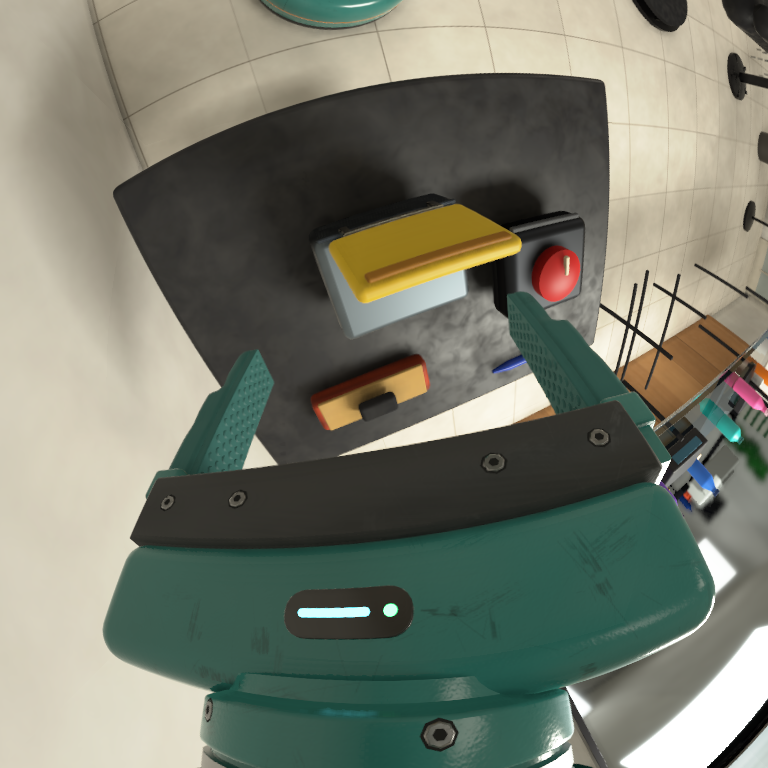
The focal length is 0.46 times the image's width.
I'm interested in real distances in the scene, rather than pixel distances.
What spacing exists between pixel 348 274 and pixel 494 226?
0.360 ft

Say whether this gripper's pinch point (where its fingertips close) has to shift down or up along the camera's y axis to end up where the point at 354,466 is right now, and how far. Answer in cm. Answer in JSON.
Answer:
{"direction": "down", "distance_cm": 3.5}

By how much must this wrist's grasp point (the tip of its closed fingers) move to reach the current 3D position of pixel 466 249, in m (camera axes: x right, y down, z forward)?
(0.052, -0.064, 0.054)

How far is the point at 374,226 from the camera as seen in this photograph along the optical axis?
0.868 feet

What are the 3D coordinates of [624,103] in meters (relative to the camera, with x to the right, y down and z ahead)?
(1.264, -1.474, 1.125)

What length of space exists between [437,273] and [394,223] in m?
0.080

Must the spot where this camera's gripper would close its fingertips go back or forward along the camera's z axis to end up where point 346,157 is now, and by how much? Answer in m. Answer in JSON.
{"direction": "forward", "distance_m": 0.146}

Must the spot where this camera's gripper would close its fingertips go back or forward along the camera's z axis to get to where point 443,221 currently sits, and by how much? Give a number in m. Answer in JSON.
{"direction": "forward", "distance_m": 0.093}

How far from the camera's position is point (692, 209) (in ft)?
5.560

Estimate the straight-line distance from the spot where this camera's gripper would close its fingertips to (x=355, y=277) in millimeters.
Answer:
76

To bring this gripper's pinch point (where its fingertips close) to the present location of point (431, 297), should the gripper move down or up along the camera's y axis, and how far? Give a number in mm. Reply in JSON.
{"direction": "up", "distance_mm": 67}

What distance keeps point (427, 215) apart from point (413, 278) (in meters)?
0.089

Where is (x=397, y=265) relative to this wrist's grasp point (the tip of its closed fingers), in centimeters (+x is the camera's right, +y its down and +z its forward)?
(0.9, -5.1, 5.1)

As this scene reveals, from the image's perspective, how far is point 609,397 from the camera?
0.256 ft

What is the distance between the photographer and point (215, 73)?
2.433 ft

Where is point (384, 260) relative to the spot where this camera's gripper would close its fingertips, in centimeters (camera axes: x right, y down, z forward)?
(0.1, -6.0, 6.5)

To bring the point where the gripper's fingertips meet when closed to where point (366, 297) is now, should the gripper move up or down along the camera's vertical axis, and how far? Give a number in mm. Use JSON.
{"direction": "up", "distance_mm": 32}

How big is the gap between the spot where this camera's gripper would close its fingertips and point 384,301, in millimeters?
189

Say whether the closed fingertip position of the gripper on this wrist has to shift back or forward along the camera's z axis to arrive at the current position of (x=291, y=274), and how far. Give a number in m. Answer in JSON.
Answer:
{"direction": "forward", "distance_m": 0.206}

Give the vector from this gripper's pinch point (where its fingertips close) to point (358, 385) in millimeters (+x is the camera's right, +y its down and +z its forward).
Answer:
(-32, 21, 300)
